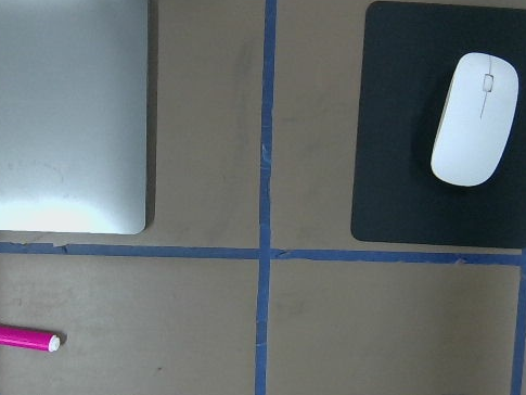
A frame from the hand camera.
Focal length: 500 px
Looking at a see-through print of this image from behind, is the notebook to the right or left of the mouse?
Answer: right
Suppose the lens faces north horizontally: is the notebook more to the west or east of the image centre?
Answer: west
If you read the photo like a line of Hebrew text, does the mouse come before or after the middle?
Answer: before
